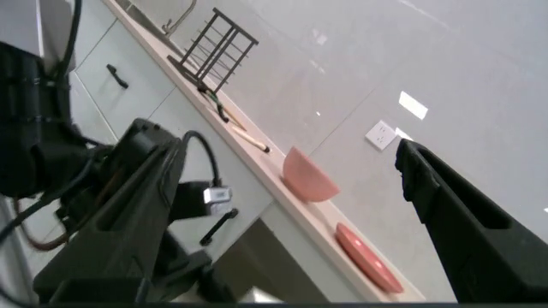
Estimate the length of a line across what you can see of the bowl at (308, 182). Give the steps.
Real size ~ 12.2 cm
Edge pixels: (284, 160), (326, 199)
Size in the image = sqrt((326 - 284)**2 + (199 - 160)**2) = 57 px
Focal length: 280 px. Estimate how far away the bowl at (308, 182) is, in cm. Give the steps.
Distance from the camera = focal length * real size / size in the image = 280 * 12.2 / 57 = 59.9 cm
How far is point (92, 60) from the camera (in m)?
0.918
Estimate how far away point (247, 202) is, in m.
0.559
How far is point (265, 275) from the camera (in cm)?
50.9
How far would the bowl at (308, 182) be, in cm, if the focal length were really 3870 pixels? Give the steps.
Distance from the camera = focal length * real size / size in the image = 3870 * 12.2 / 57 = 828.3 cm
